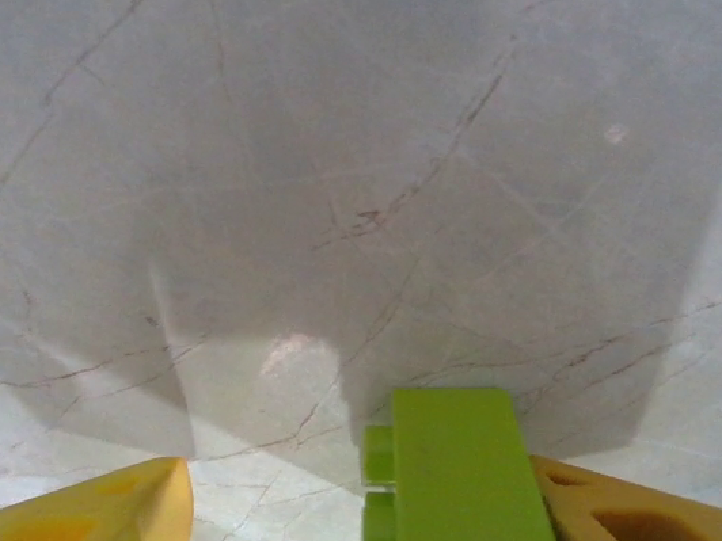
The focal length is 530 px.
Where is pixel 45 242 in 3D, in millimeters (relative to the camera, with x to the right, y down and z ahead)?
(-47, -4, 77)

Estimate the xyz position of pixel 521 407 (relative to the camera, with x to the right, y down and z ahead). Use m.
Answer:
(0.028, 0.024, 0.093)

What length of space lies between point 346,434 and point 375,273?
33mm

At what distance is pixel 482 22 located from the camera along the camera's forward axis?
6.5cm

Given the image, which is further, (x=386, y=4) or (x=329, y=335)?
(x=329, y=335)

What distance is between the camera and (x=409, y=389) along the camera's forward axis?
9.0 centimetres

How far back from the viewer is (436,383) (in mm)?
90

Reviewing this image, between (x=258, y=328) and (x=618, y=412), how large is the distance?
6.3 cm

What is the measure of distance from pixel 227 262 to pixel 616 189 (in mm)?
56

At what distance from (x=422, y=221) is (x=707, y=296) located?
0.046 metres

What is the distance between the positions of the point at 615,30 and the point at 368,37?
0.030 metres

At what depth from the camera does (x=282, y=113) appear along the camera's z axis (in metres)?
0.070

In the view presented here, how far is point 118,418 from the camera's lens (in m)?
0.093

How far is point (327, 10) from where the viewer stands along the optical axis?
0.064 metres

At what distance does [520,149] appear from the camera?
0.238 feet

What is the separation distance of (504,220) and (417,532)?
0.043m

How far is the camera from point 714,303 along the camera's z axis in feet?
0.275

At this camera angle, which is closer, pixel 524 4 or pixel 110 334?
pixel 524 4

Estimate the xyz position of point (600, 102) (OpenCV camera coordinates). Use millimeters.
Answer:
(30, -21, 70)

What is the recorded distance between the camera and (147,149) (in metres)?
0.071
